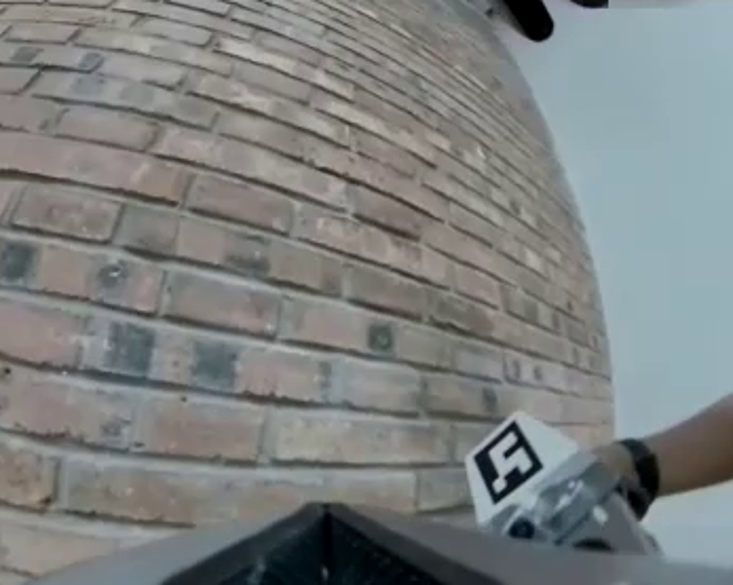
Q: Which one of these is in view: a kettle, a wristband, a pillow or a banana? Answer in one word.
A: Wristband
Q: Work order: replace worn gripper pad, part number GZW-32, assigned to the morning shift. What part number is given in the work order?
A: GZW-32
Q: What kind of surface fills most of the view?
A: A brick wall
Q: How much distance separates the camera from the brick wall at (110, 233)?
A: 9.3 inches.
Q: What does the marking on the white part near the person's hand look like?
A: It is a black square with a white angular shape inside it, like a printed tag.
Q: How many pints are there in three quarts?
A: Six pints
